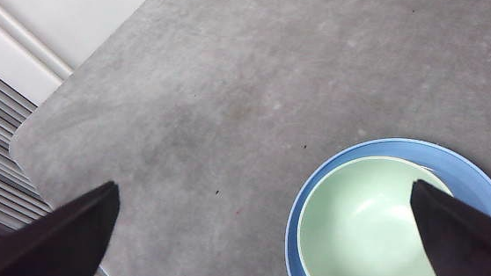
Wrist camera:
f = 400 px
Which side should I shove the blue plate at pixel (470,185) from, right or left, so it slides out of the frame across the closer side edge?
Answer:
Left
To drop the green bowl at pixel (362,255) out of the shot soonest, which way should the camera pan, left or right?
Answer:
Left
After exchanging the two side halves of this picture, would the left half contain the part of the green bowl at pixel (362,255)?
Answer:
Yes
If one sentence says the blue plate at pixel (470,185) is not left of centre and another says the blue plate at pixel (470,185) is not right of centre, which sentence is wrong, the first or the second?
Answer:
The second
